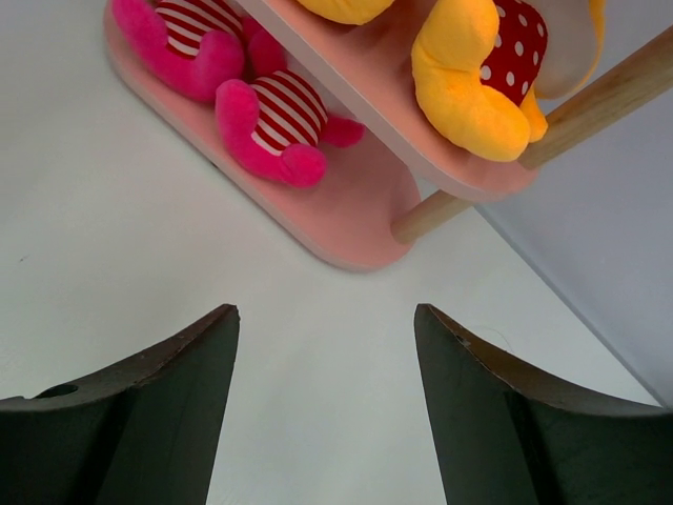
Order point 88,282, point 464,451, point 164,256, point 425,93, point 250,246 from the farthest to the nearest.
point 250,246
point 164,256
point 88,282
point 425,93
point 464,451

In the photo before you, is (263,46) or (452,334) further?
(263,46)

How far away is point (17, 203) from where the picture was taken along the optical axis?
1.043 ft

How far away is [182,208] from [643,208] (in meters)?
0.51

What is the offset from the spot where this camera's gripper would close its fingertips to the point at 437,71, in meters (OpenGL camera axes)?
(0.063, 0.129, -0.092)

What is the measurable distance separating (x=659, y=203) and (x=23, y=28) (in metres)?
0.68

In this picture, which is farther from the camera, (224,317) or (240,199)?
(240,199)

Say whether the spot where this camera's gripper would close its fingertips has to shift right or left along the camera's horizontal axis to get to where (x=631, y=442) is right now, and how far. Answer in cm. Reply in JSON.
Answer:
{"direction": "right", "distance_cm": 3.8}

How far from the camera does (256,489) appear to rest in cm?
32.3

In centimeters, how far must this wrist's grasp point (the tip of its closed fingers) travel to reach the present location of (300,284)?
25.9

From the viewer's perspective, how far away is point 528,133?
23.4 centimetres

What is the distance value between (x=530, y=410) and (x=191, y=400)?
75 mm

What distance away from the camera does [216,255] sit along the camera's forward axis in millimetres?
377

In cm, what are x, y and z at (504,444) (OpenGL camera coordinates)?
(3.0, -3.4, -7.4)

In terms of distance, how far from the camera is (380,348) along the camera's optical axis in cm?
42.3

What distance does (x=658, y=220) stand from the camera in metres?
0.48

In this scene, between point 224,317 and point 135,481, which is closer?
point 135,481

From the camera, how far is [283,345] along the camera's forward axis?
376mm

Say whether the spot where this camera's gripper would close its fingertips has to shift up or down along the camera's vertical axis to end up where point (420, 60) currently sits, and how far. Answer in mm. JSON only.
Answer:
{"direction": "up", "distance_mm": 138}

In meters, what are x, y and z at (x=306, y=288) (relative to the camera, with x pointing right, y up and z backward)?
(-0.029, -0.032, -0.408)

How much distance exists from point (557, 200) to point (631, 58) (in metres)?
0.31

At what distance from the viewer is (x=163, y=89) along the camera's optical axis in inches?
14.94

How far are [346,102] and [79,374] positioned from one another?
0.27 metres

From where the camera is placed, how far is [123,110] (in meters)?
0.39

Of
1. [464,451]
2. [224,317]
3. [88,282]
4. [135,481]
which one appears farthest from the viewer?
[88,282]

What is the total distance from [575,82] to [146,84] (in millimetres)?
356

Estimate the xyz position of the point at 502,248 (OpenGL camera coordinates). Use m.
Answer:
(0.232, 0.010, -0.575)
